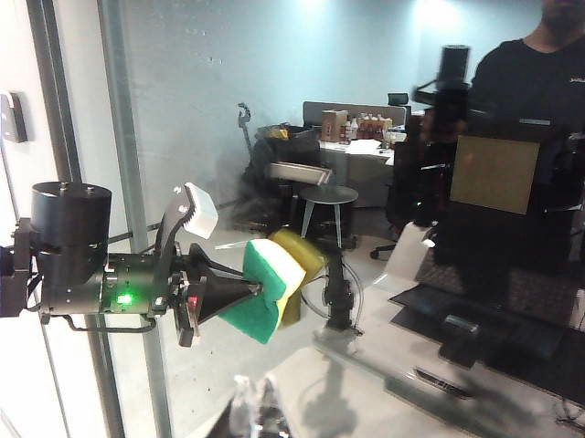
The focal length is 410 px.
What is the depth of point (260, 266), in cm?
44.8
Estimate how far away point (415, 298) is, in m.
1.24
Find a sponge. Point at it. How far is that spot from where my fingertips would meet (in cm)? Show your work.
Where the fingertips would meet: at (258, 379), depth ≈ 9.6 cm
Sponge: at (267, 290), depth ≈ 44.1 cm
Ahead = object depth − fingertip depth = 44.1 − 9.6 = 34.5 cm
Right of the fingertips ≈ -2.3 cm
Down from the fingertips ≈ 4.0 cm
Distance = √(ahead² + right² + down²) = √(34.5² + (-2.3)² + 4.0²) = 34.8 cm
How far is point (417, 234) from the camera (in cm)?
152.0
